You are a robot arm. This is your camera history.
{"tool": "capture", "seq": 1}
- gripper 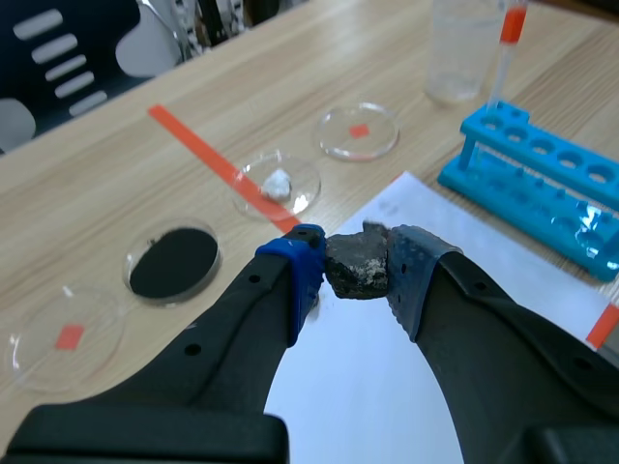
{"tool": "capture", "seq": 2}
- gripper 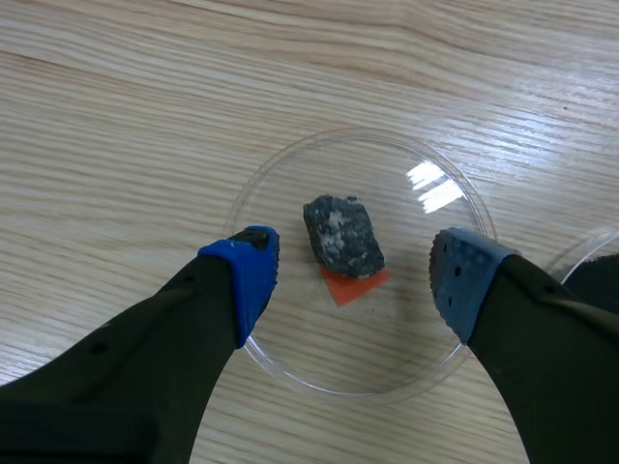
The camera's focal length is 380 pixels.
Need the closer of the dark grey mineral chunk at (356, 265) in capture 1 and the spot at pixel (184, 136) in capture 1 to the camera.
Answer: the dark grey mineral chunk at (356, 265) in capture 1
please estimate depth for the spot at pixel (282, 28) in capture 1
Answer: I'd estimate 58.0 centimeters.
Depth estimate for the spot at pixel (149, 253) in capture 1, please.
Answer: Estimated at 34.4 centimeters.
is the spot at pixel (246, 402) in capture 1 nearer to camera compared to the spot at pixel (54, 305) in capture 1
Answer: yes
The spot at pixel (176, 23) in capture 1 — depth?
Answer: I'd say 155.1 centimeters.
